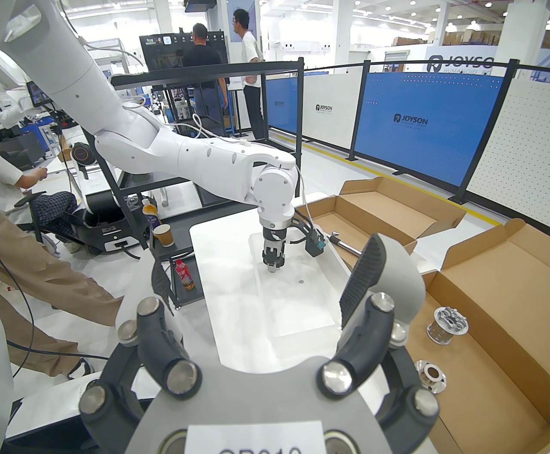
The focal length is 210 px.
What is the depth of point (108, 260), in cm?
163.3
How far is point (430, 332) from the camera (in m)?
0.385
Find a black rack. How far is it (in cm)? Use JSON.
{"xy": [161, 180], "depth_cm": 87.4}
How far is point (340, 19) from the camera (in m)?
3.540
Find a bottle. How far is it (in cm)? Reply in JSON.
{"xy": [182, 270], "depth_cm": 117.1}
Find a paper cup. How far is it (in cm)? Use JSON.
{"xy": [163, 232], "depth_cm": 107.6}
